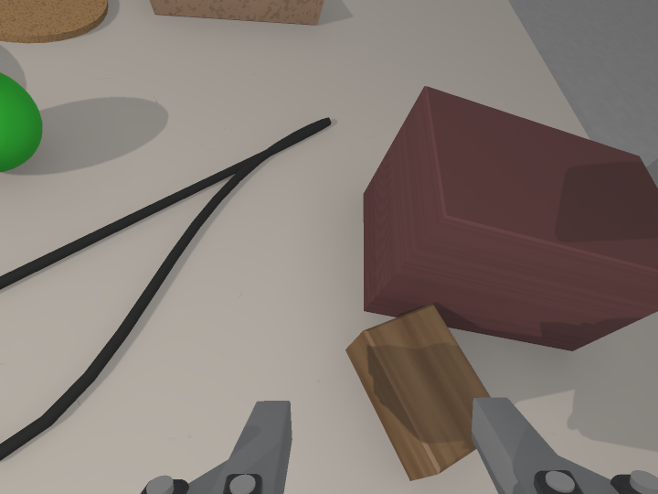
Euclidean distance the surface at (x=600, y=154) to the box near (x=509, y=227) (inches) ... 3
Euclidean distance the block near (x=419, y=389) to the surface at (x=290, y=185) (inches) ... 5
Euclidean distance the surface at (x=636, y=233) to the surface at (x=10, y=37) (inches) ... 12
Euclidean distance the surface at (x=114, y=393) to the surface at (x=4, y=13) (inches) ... 8
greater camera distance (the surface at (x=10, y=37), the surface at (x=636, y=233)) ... surface at (x=10, y=37)
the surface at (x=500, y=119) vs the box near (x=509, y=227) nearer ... box near (x=509, y=227)
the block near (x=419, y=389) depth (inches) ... 6
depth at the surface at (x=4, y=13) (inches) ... 9
